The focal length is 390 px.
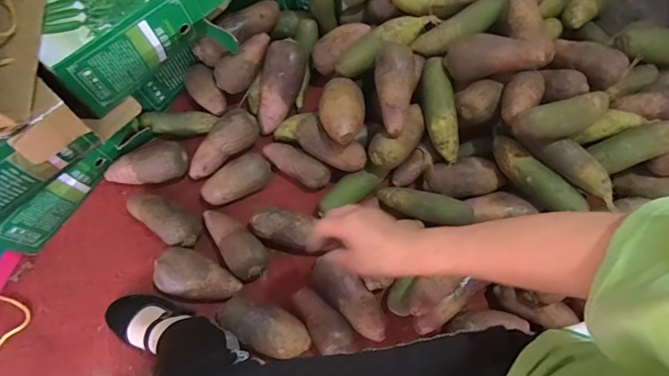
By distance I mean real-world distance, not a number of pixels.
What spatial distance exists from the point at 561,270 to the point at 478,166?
437 millimetres

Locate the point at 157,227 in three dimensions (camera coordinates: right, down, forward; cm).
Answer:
(-32.5, 7.2, 71.9)

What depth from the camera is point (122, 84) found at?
0.707m

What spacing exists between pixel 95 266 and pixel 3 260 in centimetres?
16.5

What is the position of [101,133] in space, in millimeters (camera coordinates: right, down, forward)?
(-433, -101, 727)

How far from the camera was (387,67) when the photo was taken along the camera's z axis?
27.67 inches

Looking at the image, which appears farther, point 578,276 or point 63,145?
point 63,145

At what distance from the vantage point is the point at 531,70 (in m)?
0.691

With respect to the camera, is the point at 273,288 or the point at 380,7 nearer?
the point at 273,288

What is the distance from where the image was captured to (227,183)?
0.755m

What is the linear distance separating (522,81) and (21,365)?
1.032 m

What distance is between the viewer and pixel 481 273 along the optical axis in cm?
35.8

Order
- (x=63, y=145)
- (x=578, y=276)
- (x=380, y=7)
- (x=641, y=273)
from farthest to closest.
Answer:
(x=380, y=7)
(x=63, y=145)
(x=578, y=276)
(x=641, y=273)

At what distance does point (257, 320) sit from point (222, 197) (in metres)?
0.244

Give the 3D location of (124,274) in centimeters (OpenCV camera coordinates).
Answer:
(-41.2, 17.0, 76.7)

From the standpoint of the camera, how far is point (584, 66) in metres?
0.689

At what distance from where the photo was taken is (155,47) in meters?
0.695

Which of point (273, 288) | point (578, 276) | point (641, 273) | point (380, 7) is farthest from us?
point (380, 7)

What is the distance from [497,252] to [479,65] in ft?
1.517

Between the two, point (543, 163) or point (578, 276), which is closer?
point (578, 276)

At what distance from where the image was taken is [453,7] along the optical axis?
0.747 metres

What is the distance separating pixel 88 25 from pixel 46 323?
55.2 centimetres

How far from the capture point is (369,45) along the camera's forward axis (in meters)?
0.754
